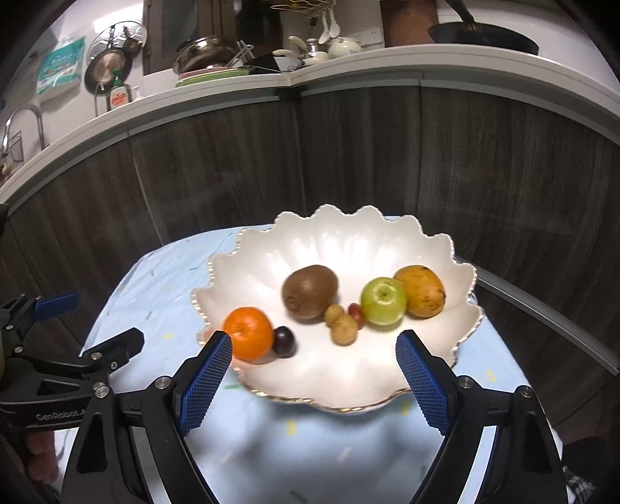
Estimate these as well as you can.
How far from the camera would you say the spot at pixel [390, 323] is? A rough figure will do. 220 millimeters
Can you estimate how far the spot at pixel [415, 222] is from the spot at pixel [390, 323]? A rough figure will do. 148 millimeters
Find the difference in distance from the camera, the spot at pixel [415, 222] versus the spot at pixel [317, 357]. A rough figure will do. 74 millimeters
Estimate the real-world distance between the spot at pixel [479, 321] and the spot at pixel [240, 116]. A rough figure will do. 630 millimeters
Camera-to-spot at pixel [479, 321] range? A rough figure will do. 150 millimeters
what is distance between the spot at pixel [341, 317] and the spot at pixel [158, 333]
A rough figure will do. 237 millimeters
